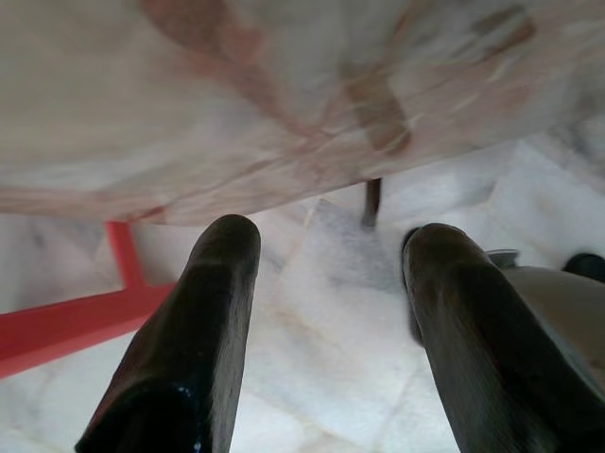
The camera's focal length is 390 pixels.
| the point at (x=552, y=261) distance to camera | 622 millimetres |
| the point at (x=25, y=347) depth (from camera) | 396 millimetres |
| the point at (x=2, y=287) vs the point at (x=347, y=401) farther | the point at (x=2, y=287) |
